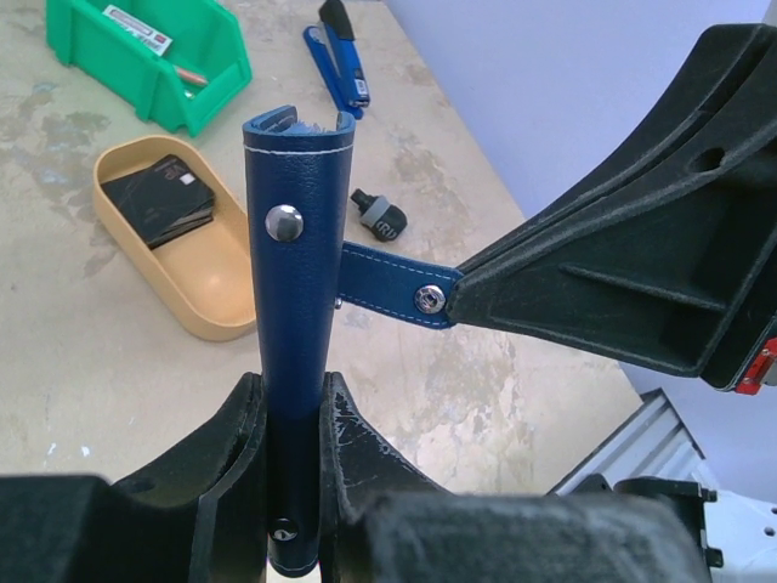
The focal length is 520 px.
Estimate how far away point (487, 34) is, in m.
0.731
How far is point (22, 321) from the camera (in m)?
0.388
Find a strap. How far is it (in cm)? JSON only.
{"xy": [387, 282], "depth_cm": 16.2}
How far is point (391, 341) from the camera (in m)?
0.536
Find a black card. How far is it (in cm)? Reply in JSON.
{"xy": [162, 199], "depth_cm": 45.2}
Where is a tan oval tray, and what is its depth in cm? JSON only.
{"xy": [194, 270], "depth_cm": 46.3}
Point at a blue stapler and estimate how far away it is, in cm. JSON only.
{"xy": [334, 54], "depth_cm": 64.5}
